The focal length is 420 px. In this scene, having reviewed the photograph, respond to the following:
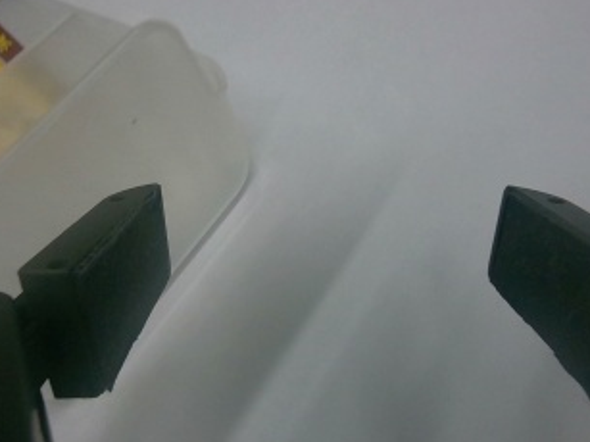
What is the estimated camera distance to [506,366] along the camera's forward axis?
130 millimetres

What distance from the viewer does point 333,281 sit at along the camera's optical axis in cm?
15.7

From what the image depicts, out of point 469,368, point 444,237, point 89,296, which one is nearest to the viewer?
point 89,296

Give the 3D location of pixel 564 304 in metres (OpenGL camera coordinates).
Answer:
(0.052, -0.016, -0.079)

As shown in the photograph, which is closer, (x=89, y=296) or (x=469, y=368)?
(x=89, y=296)

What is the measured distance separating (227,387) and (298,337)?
0.031 meters

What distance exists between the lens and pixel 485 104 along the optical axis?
179 mm

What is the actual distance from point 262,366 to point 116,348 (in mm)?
80

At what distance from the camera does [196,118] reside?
136 mm

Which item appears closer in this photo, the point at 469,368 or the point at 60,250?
the point at 60,250

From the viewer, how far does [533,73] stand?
7.10 inches

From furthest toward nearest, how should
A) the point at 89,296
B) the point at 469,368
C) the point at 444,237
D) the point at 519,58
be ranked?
the point at 519,58, the point at 444,237, the point at 469,368, the point at 89,296

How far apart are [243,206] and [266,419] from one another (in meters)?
0.086

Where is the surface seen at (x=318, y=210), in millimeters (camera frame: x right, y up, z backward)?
(10, 4, -174)

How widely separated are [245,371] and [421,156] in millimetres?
111

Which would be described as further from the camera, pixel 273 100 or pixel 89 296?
pixel 273 100

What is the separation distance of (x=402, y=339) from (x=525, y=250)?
64 millimetres

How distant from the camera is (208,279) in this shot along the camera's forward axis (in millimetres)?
170

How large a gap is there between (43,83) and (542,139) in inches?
8.13

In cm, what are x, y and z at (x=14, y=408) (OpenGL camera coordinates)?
(-3.3, -2.2, -4.9)

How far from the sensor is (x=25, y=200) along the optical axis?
10.4cm

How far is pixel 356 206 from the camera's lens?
0.558 feet

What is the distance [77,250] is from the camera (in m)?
0.072
